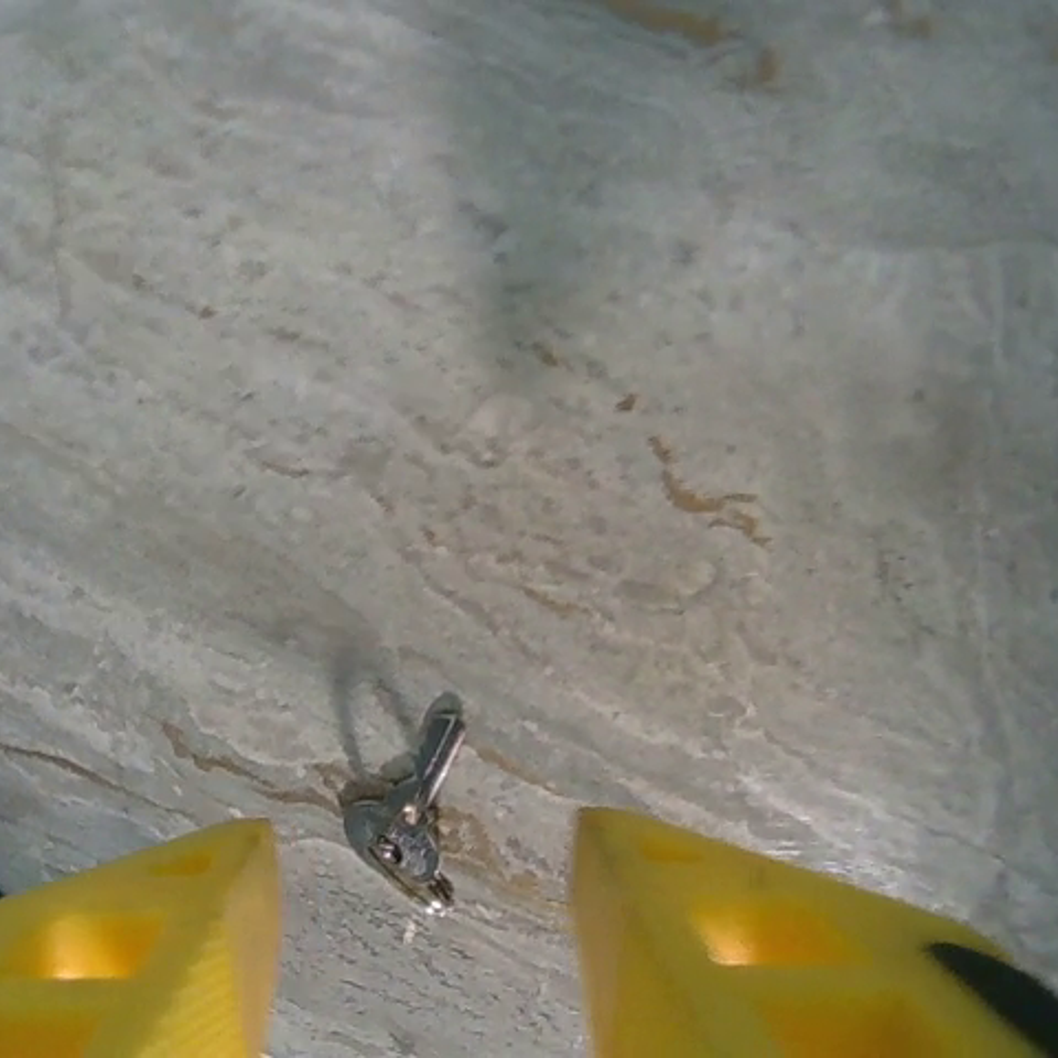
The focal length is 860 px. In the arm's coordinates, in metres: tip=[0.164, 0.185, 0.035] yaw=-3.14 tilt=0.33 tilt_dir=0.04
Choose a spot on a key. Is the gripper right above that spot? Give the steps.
Key: pixel (415, 801)
Where the gripper would land: (485, 719)
Error right in the picture ≈ -0.010 m
Error up in the picture ≈ -0.018 m
Picture right, in the arm's axes = (cos(yaw), sin(yaw)) = (cos(-3.14), sin(-3.14)) = (-1.000, -0.002)
Picture up, in the arm's axes = (-sin(yaw), cos(yaw)) = (0.002, -1.000)
Move = error right × picture right + error up × picture up = -0.010 × (-1.000, -0.002) + (-0.018) × (0.002, -1.000) = (0.010, 0.018) m
Goal = tip + move = (0.164, 0.185) + (0.010, 0.018) = (0.174, 0.203) m
Distance to move = √(0.010² + 0.018²) = 0.021 m
Lined up (within 0.02 m)? 0.021 ≥ 0.02, so no
